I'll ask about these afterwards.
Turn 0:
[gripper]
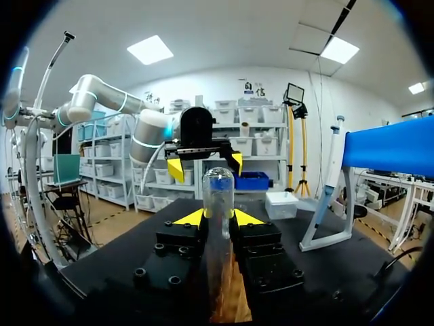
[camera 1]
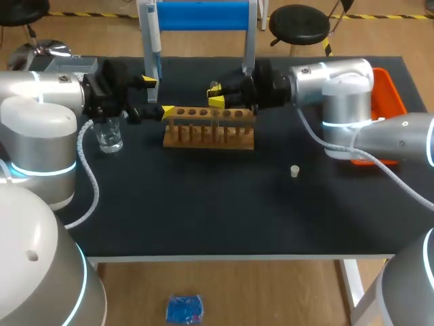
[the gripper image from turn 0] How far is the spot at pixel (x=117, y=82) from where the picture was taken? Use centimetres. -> 227 cm
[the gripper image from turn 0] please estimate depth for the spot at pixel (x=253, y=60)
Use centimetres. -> 204 cm
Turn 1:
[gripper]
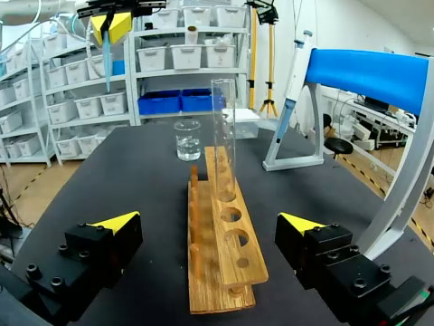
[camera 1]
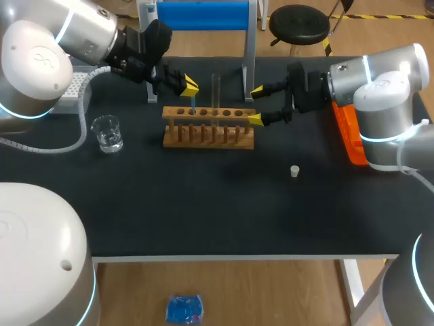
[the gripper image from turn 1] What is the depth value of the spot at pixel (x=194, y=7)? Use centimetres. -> 136 cm
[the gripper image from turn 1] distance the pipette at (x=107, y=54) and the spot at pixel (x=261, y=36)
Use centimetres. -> 242 cm
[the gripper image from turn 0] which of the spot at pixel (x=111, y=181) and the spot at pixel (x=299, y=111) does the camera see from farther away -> the spot at pixel (x=111, y=181)
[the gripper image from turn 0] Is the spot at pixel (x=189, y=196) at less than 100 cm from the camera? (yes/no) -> no
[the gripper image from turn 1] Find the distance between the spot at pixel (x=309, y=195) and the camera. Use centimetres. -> 34 cm
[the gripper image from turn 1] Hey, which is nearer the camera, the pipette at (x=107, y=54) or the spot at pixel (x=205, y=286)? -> the pipette at (x=107, y=54)
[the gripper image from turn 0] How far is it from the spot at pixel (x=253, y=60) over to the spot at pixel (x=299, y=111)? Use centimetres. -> 123 cm
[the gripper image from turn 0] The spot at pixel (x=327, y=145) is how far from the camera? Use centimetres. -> 202 cm
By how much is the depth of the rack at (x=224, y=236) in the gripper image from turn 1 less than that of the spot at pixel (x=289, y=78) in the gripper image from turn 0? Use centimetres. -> 195 cm
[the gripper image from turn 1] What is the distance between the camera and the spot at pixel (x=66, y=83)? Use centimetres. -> 153 cm
